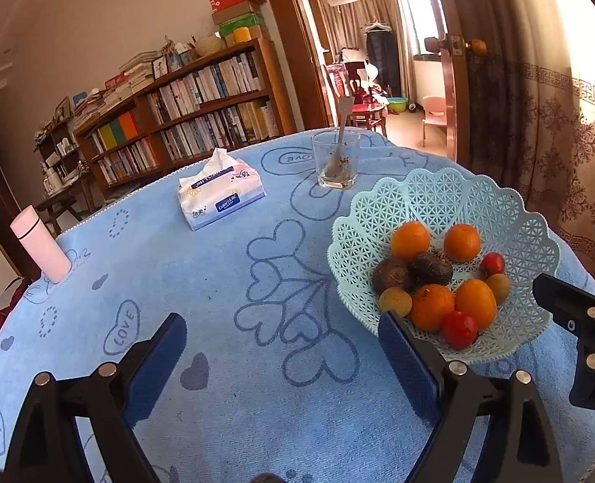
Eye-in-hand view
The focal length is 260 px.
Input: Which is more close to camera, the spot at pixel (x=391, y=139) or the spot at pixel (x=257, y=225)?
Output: spot at pixel (x=257, y=225)
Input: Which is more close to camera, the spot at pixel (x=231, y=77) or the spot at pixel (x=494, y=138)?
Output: spot at pixel (x=494, y=138)
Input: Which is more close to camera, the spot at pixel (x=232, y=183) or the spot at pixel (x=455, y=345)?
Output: spot at pixel (x=455, y=345)
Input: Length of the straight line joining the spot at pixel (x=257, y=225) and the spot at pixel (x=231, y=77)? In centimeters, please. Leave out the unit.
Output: 113
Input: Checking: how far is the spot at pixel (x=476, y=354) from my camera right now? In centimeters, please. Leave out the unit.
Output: 13
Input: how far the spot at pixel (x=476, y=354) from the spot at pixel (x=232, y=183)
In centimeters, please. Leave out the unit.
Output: 36
